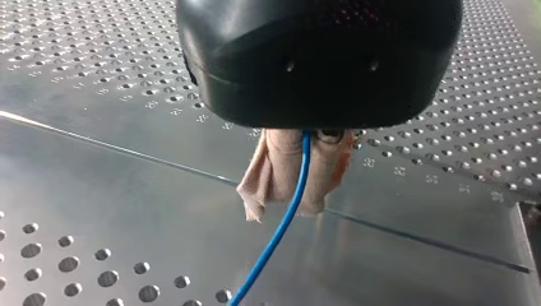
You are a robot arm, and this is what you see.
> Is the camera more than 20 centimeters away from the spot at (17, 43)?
Yes
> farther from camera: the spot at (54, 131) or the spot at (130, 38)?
spot at (130, 38)
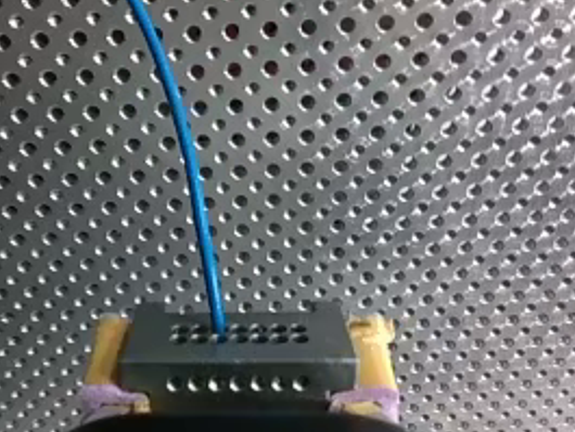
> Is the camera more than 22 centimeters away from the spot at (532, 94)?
Yes
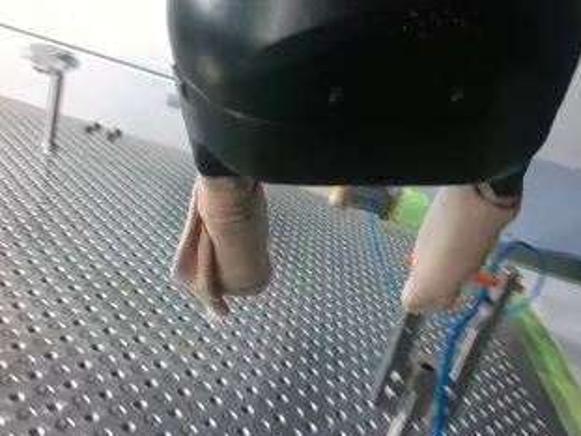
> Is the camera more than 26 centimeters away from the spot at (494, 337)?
Yes
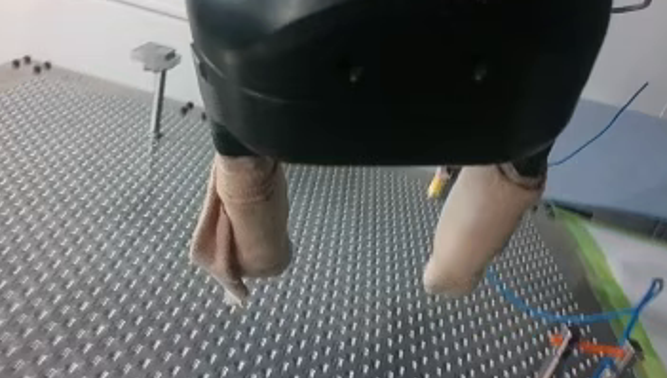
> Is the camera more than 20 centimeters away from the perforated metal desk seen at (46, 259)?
Yes
